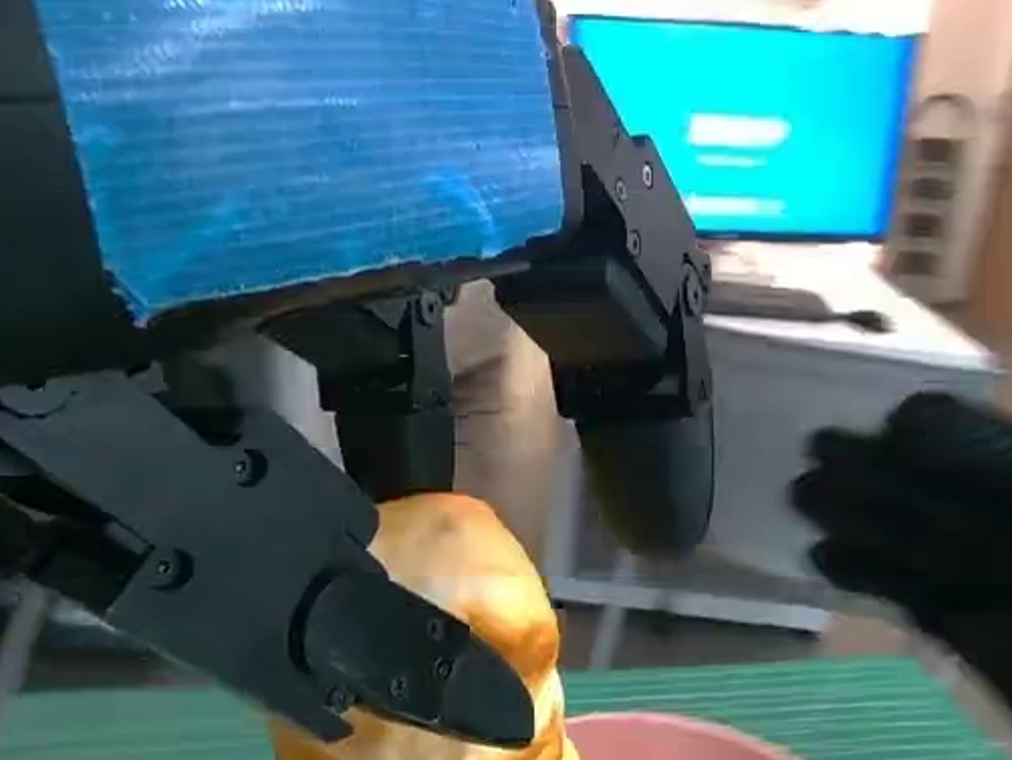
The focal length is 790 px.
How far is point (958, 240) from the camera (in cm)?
439.0
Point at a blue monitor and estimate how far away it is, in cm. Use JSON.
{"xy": [775, 125], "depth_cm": 129.7}
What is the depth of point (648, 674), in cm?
52.6
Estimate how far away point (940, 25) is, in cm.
404.5
